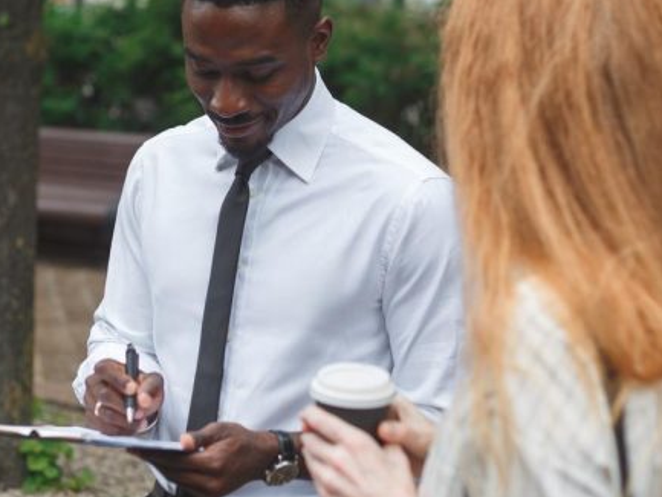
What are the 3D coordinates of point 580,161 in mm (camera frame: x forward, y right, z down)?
(1520, 255, -90)

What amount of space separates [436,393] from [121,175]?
8.58 meters

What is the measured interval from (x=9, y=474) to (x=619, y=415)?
3753 mm

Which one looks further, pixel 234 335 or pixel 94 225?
pixel 94 225

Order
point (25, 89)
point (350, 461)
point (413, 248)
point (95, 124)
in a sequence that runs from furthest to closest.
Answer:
point (95, 124) → point (25, 89) → point (413, 248) → point (350, 461)

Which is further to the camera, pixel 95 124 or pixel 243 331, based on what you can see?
pixel 95 124

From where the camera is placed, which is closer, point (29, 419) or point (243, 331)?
point (243, 331)

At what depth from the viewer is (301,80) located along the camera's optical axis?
7.40 ft

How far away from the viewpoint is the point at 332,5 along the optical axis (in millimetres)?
11219

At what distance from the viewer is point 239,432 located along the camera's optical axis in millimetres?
2003

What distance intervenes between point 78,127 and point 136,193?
9.97 metres

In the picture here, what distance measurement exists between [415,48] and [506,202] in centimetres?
900

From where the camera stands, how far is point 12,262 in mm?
4788

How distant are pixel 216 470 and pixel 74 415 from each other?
13.3 ft

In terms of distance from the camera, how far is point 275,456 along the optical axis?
204cm

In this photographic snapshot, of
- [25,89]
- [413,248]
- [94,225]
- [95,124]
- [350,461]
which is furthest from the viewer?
[95,124]

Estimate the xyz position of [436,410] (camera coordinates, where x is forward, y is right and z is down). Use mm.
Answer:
(2081, 149, 229)

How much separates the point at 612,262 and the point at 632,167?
0.11 meters

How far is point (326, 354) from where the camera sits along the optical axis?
216 cm

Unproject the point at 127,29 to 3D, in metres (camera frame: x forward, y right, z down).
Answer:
(12.09, -1.69, -1.82)

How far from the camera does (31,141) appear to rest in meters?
4.80

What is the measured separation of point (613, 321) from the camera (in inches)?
56.5

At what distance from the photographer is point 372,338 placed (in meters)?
2.18
